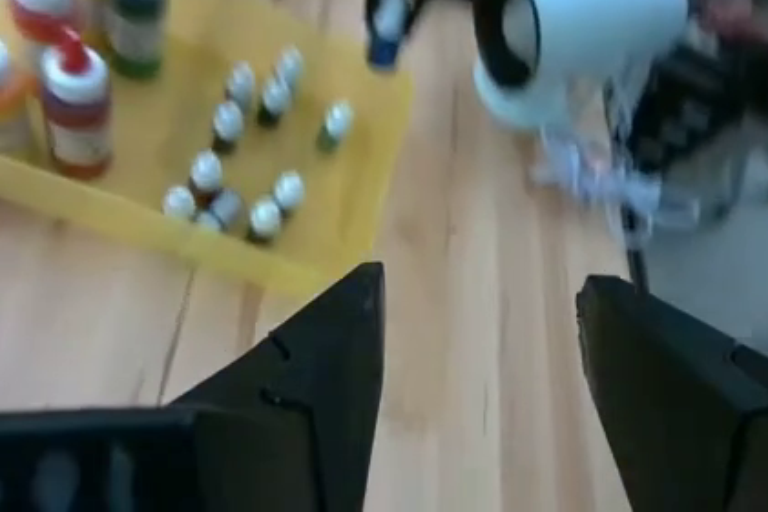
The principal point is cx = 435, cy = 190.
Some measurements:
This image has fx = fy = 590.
1. Describe the small food coloring bottle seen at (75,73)'s position with the gripper's fingertips as the reference point: three values x, y, z in centimeters, camera axes x right, y down, z forward.
(-19.4, -7.8, 19.0)
2. Please provide the x, y, z coordinates, in centimeters, of the vial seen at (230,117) in a frame centered at the closed fingertips of the gripper and aligned with the camera (x right, y down, z forward).
(-14.6, -6.7, 28.3)
